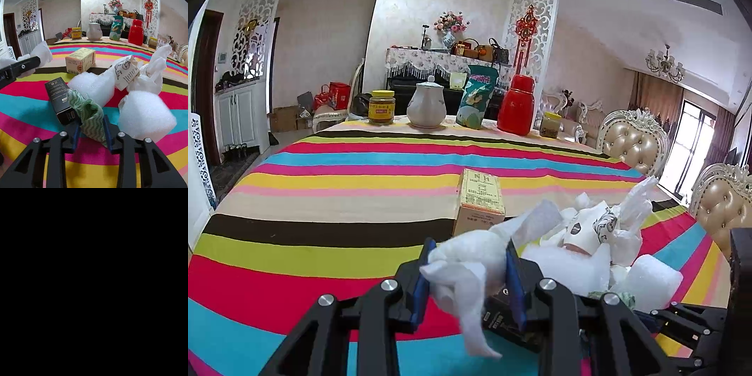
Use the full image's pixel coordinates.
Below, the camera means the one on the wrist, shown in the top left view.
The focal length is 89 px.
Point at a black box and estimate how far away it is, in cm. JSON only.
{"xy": [60, 98], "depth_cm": 13.2}
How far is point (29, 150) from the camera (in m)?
0.050
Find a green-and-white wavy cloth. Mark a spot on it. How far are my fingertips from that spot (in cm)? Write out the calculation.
Where the fingertips would meet: at (92, 120), depth ≈ 12.9 cm
Green-and-white wavy cloth: at (91, 115), depth ≈ 10.8 cm
Ahead = object depth - fingertip depth = 10.8 - 12.9 = -2.1 cm
Right of the fingertips ≈ -0.2 cm
Down from the fingertips ≈ -1.2 cm
Total distance = √(ahead² + right² + down²) = √((-2.1)² + (-0.2)² + (-1.2)²) = 2.4 cm
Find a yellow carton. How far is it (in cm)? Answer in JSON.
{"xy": [80, 60], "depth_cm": 21.1}
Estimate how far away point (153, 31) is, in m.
1.413
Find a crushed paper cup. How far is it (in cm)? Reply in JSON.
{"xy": [125, 72], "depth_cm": 13.8}
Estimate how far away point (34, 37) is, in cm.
201.1
